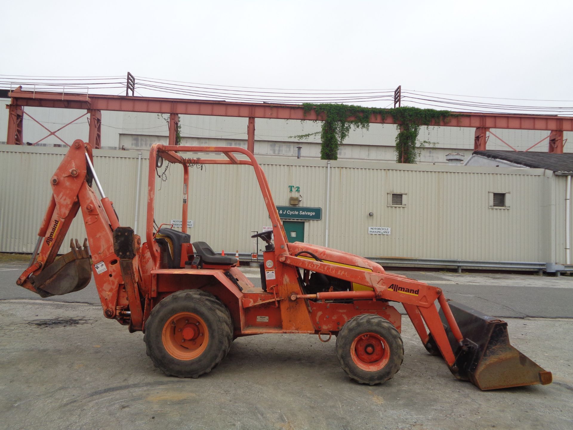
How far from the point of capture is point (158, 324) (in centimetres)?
428

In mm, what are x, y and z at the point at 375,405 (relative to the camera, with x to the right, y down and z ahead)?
(820, 1745, 3812)

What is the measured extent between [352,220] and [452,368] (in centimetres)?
1274

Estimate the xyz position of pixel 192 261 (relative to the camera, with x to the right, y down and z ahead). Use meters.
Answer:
(-1.09, 0.54, 4.86)

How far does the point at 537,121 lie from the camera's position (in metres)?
21.6

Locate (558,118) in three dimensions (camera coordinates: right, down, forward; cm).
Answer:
(1423, -506, 2172)

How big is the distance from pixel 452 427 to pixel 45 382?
151 inches

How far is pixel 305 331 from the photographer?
4559mm

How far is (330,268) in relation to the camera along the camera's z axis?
4523mm

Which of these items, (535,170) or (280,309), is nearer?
(280,309)

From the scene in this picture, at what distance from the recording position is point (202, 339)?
14.6 ft

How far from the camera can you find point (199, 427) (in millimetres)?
3262

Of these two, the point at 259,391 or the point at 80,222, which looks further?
the point at 80,222

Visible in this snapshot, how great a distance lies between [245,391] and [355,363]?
1.13m

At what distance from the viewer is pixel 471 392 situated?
13.7 ft

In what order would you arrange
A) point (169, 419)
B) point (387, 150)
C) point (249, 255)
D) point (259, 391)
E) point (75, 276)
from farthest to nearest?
point (387, 150) → point (249, 255) → point (75, 276) → point (259, 391) → point (169, 419)

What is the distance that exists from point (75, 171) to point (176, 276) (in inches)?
68.1

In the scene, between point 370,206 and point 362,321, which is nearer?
point 362,321

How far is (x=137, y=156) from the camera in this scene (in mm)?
16672

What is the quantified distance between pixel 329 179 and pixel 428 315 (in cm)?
1290

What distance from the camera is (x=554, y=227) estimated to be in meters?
16.7

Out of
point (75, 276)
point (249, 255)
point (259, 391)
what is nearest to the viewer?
point (259, 391)

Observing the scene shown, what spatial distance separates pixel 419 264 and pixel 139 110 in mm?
14817
